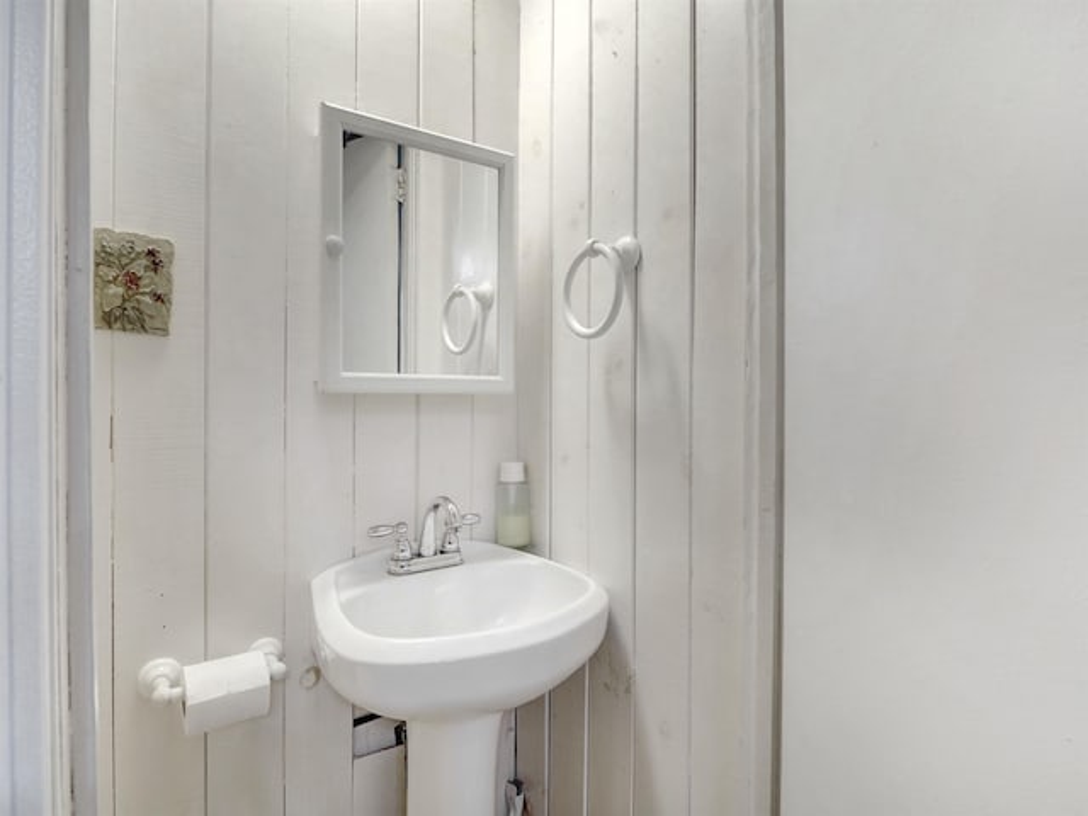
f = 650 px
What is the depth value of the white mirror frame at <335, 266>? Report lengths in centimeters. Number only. 100.7
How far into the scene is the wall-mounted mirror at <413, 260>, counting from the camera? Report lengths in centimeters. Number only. 108.6
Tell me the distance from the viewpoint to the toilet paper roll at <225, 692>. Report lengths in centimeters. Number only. 83.8
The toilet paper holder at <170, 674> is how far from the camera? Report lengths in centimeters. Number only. 87.5
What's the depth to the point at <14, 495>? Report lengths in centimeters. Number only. 40.6
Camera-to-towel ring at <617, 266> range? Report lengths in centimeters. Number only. 93.2
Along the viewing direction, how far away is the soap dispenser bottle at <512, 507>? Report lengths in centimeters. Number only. 116.1
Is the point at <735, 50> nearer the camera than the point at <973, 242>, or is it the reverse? point at <973, 242>
